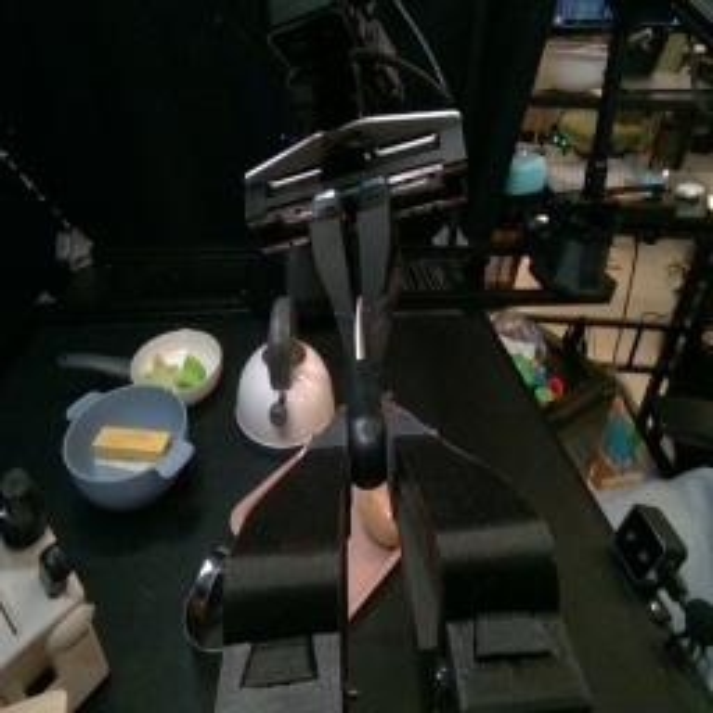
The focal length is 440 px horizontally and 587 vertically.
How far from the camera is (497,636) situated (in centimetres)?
7.3

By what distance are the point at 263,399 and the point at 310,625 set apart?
440 millimetres

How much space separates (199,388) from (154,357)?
9.0 cm

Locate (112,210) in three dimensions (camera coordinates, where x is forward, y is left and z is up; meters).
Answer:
(0.793, 0.449, 0.204)

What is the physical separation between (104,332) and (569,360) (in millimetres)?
1045

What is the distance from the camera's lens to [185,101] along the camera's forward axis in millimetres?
728

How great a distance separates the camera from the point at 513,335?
105.7 cm

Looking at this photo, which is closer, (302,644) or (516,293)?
(302,644)

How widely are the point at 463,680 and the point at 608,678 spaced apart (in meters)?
0.382

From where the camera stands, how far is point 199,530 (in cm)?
43.1

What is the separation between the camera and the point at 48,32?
66.7cm

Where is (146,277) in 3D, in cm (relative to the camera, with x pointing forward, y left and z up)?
(76.8, 37.4, 10.8)

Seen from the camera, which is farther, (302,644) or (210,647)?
(210,647)

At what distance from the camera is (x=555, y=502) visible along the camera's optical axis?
0.483m

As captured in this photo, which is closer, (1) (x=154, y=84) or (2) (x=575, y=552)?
(2) (x=575, y=552)

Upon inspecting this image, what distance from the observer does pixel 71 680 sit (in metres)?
0.309

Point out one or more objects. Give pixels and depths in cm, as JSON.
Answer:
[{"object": "carrot", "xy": [371, 511], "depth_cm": 41.9}, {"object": "pink board", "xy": [369, 569], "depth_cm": 40.9}]

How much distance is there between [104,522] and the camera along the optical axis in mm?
434
